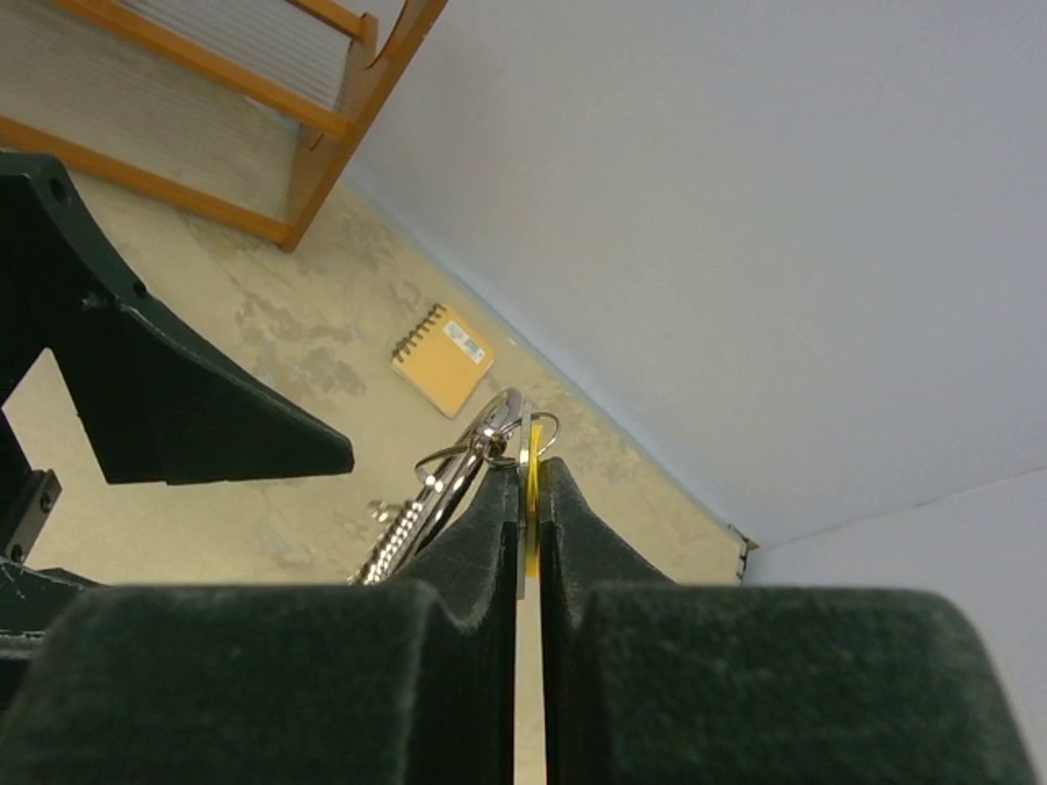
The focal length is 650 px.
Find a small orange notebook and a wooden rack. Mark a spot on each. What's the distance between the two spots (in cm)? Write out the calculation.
Small orange notebook: pixel (442, 355), depth ≈ 64.7 cm
Wooden rack: pixel (329, 138), depth ≈ 48.4 cm
Gap across the image ≈ 16.6 cm
Depth gap = 64.7 - 48.4 = 16.3 cm
Total distance = √(gap across the image² + depth gap²) = √(16.6² + 16.3²) = 23.3 cm
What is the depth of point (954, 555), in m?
0.66
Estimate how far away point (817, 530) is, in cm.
82.1
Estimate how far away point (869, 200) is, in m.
0.54
